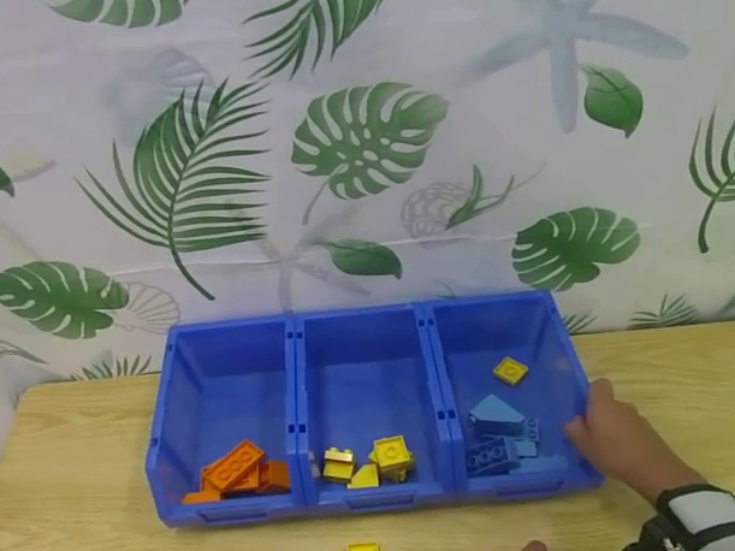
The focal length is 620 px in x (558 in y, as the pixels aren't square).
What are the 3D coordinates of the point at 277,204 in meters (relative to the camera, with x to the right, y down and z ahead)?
(-0.090, -0.078, 0.627)

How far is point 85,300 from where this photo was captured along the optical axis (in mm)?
710

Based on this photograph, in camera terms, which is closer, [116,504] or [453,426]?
[453,426]

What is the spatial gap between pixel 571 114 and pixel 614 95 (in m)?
0.038

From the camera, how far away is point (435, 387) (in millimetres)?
655

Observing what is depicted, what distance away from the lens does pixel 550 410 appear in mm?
726

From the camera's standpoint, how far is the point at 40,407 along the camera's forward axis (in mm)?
798

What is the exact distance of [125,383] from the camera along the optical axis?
823 millimetres

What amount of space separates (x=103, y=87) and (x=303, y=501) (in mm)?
464

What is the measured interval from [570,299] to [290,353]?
0.359m

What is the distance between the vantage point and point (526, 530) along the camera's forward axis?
646 millimetres

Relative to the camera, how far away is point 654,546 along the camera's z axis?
19.53 inches

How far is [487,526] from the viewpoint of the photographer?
64.6 centimetres

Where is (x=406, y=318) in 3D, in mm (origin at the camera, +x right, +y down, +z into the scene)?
(50, 61, 798)

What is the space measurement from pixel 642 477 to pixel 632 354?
312mm

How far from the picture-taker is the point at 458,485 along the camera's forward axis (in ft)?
2.033

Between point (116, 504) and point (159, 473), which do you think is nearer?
point (159, 473)

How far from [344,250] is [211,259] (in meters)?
0.147

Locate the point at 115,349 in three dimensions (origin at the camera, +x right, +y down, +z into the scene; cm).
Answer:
(-32.4, 10.6, 78.6)

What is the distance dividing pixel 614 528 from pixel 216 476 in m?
0.431
